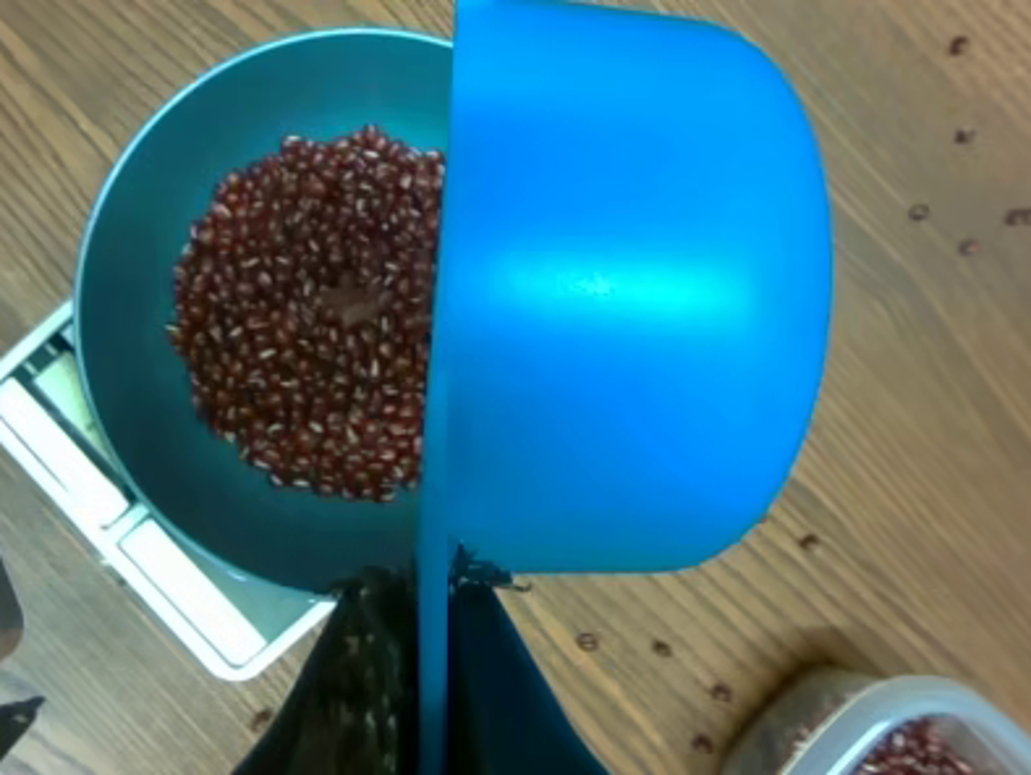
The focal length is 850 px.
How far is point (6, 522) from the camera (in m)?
0.326
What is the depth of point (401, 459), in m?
0.298
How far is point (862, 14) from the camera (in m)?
0.382
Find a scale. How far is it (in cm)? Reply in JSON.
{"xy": [234, 616], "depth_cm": 32.0}
